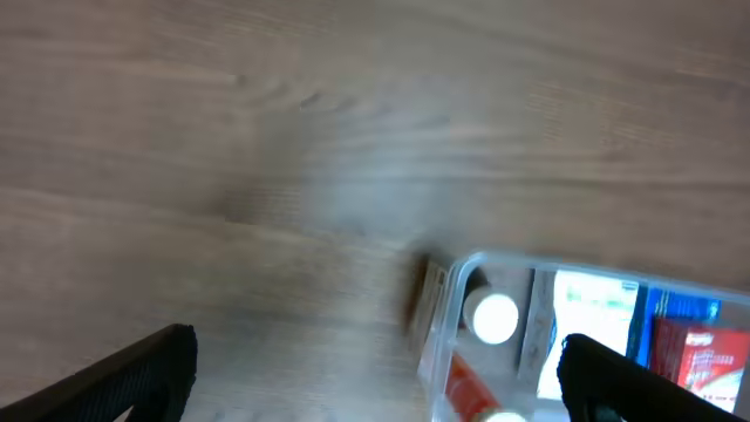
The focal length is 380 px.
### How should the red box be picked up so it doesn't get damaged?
Grip it gently by opposite sides and lift it straight up so it doesn't get crushed.

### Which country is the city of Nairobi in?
Nairobi is in Kenya.

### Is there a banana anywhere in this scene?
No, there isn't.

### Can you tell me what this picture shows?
A clear bin holding bottles and small boxes sits on a brown wood-grain surface, with two black gripper fingers at the lower edge.

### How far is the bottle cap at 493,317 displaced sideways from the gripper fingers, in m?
0.073 m right

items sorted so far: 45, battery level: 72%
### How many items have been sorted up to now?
45 items

